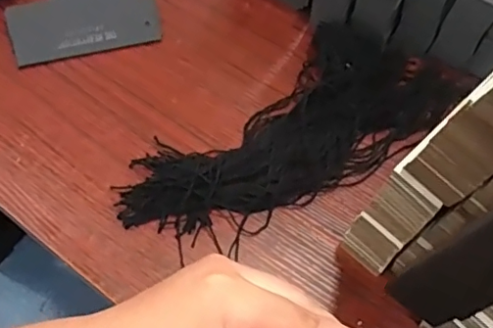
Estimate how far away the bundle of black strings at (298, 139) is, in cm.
43.0
